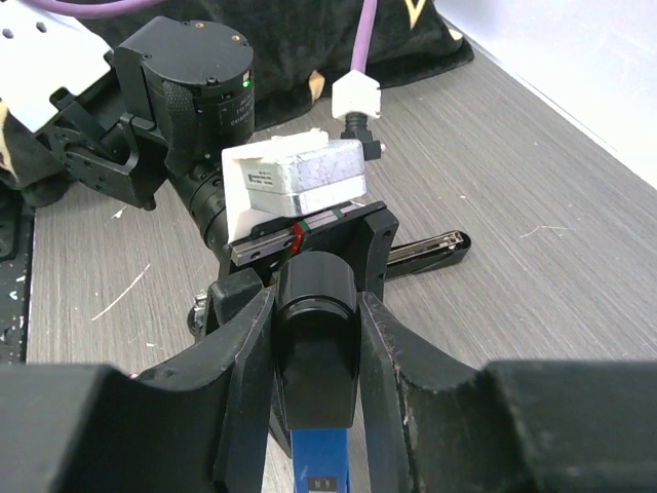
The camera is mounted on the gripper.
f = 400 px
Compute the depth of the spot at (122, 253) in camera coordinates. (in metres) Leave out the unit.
0.45
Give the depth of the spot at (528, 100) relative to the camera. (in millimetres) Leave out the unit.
584
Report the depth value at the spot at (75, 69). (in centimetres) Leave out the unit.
24
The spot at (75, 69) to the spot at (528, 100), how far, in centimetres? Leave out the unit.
58
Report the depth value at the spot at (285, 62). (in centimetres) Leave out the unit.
52
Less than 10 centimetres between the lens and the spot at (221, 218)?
no
